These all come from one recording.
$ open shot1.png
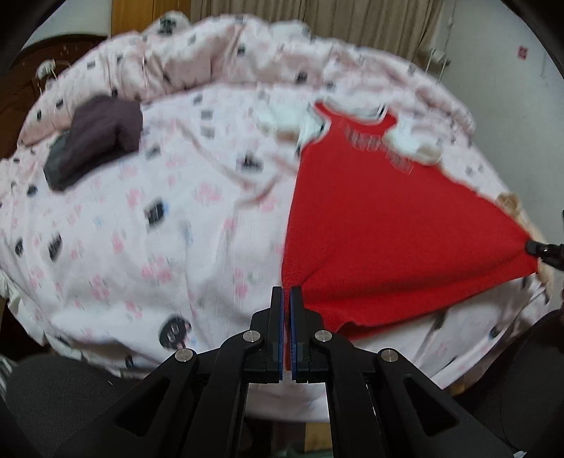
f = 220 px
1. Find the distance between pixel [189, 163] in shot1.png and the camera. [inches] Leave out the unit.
8.7
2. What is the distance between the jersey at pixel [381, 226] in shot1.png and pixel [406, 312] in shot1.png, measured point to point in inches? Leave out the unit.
3.0
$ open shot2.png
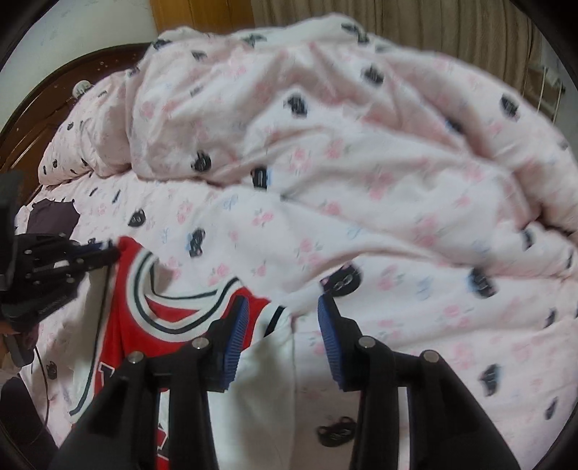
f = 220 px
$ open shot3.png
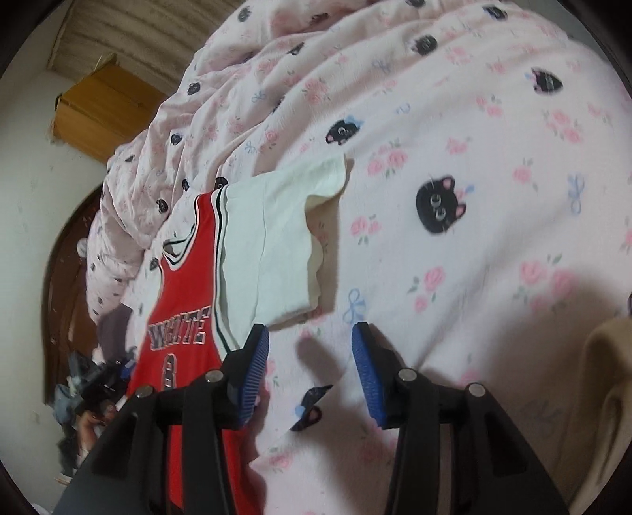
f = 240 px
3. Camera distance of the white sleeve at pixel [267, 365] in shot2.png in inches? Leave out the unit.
5.7
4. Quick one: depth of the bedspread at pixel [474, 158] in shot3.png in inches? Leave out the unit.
3.8
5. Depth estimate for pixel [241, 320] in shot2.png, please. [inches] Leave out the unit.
4.0
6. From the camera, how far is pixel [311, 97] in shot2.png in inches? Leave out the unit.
8.5
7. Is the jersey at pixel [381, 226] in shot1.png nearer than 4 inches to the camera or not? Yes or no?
No.
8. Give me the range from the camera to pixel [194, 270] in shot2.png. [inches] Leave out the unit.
8.3
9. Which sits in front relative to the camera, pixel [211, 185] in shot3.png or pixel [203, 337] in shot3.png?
pixel [203, 337] in shot3.png
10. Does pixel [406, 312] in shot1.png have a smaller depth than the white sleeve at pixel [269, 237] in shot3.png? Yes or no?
Yes.
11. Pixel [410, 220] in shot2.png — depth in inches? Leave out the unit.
6.3
